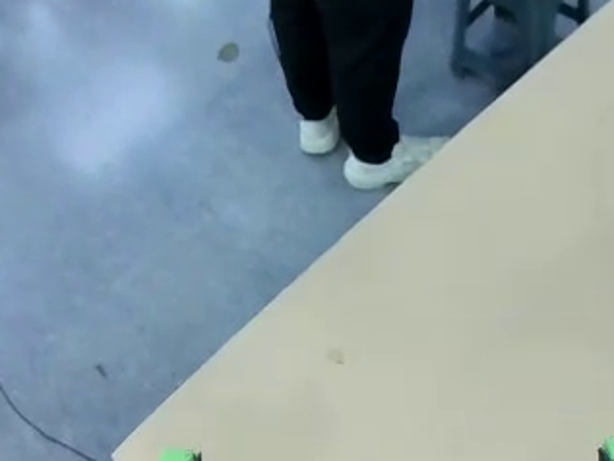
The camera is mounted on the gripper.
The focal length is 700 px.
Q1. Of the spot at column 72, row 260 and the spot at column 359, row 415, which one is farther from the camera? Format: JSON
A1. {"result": "spot at column 72, row 260"}

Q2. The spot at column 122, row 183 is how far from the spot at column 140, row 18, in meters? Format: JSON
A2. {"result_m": 0.77}

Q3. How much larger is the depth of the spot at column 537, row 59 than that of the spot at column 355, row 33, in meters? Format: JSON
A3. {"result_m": 0.34}

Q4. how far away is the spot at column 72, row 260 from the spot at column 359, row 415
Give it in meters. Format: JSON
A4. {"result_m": 1.54}

